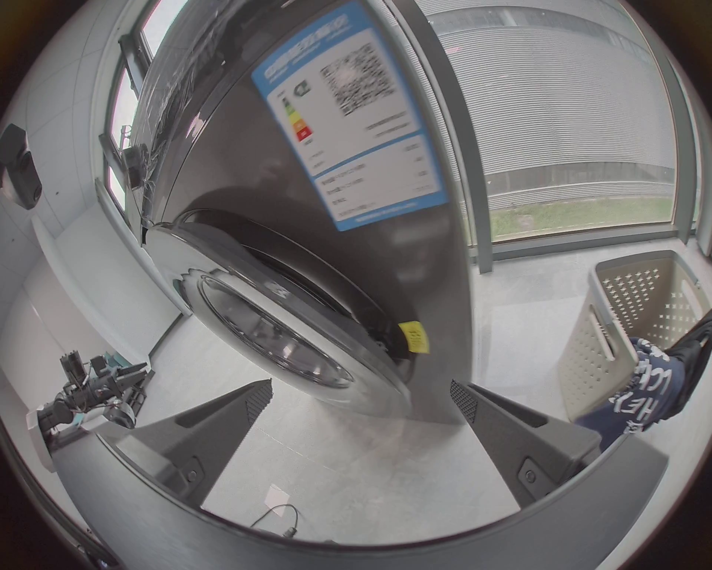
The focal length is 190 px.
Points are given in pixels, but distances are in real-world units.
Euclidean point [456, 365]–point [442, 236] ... 6.9 in.
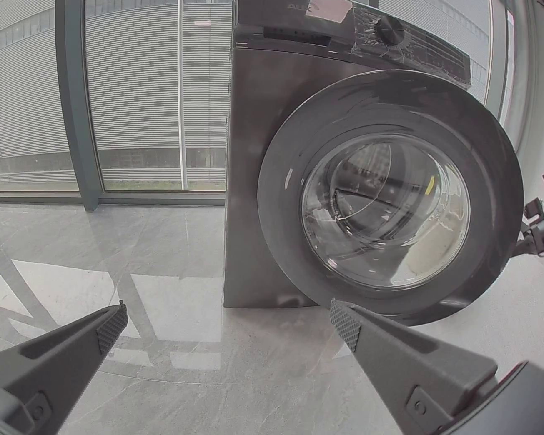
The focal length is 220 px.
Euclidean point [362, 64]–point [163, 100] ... 37.9 in.
